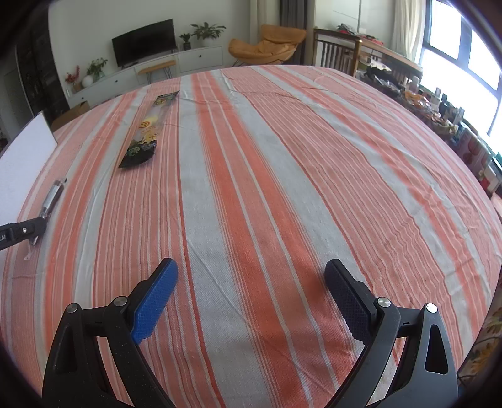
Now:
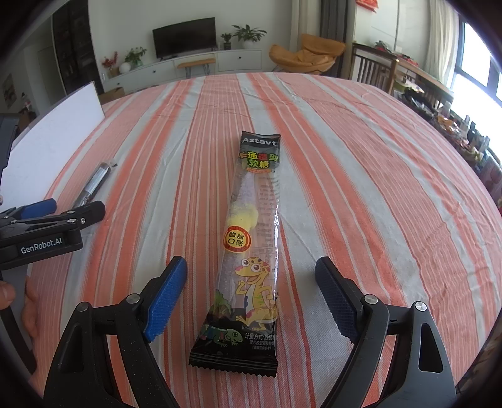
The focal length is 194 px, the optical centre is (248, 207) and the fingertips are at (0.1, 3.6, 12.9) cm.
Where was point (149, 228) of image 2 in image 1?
[80, 264]
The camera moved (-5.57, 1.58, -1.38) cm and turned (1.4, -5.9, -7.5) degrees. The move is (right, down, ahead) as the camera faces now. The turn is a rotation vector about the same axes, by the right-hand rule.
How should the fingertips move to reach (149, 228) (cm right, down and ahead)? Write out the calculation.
Match in image 1: (80, 264)
Lens distortion: too large to triangulate
Depth by eye ≈ 13.9 cm
Right of the camera ≈ -7.8 cm
Down from the camera ≈ 1.6 cm
From the fingertips = (right, down, depth) - fingertips = (-7.8, 1.6, 13.9) - (0.1, 3.6, 12.9) = (-7.9, -2.0, 1.0) cm
Between the fingers? no
